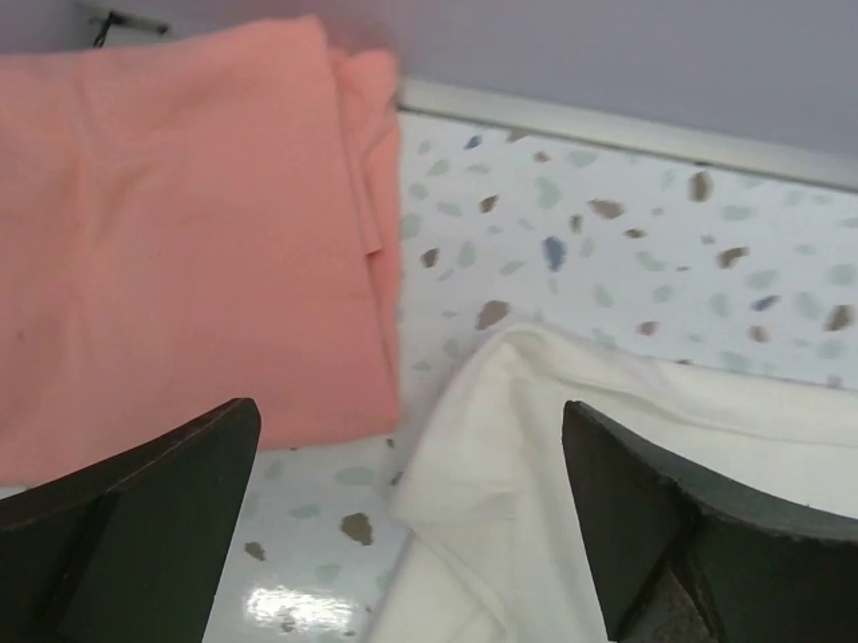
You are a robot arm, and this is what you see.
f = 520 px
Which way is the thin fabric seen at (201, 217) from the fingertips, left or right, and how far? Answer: It comes to 11.6 centimeters left.
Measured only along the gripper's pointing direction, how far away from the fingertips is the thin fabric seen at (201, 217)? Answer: About 14.7 centimeters, forward only.
